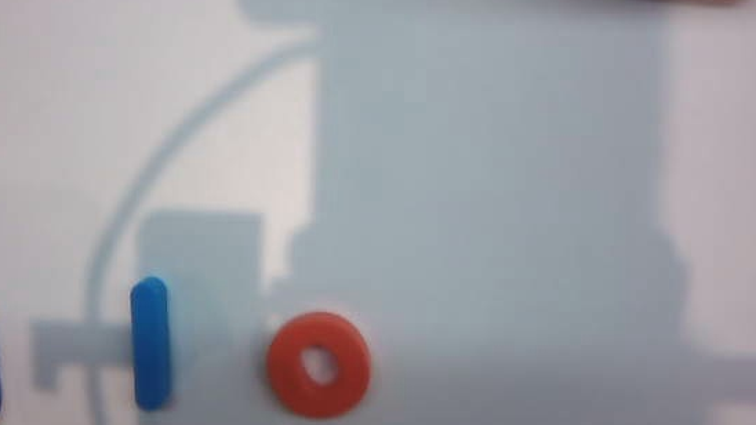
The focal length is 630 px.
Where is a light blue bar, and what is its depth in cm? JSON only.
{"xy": [151, 342], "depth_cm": 15.2}
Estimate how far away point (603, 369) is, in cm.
14.9
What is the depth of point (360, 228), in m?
0.149
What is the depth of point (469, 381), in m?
0.152
